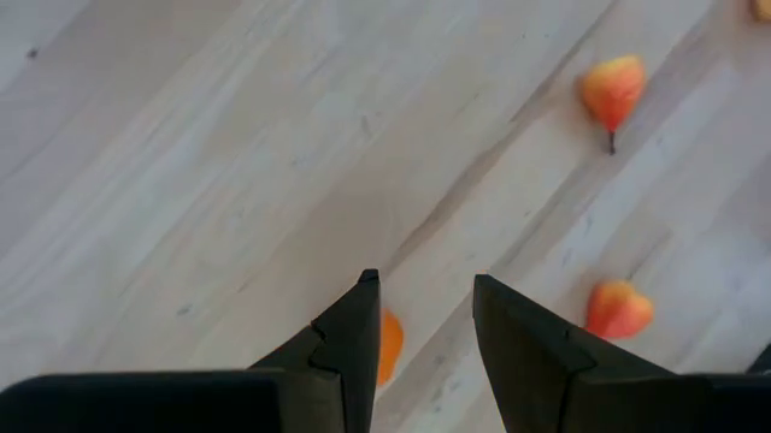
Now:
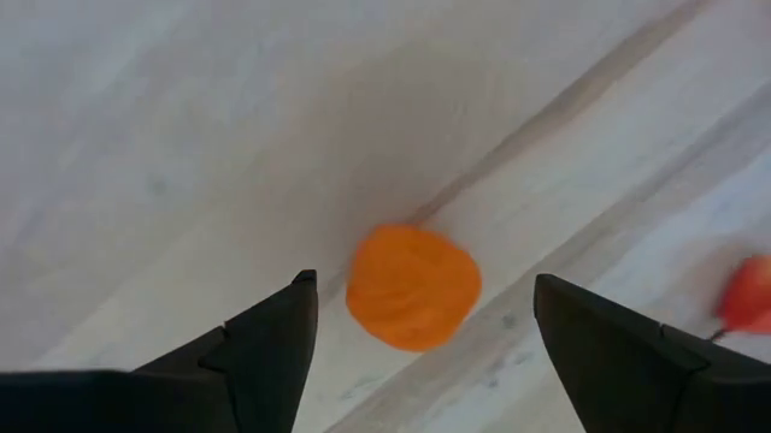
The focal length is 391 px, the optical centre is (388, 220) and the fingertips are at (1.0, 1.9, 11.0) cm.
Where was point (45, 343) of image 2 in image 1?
out of view
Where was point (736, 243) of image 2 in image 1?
[590, 271]
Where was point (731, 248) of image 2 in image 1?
[587, 275]
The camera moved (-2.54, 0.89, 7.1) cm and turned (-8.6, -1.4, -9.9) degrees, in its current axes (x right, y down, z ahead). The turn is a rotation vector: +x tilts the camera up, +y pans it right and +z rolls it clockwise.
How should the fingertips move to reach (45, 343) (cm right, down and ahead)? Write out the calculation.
In image 1: out of view, so can't triangulate
Depth ≈ 13.5 cm
Right of the camera ≈ -12.0 cm
Down from the camera ≈ 4.3 cm
From the fingertips = (right, down, depth) - fingertips = (-12.0, 4.3, 13.5) - (1.0, 1.9, 11.0) = (-13.0, 2.4, 2.5) cm
Is that point where the fingertips would close? no
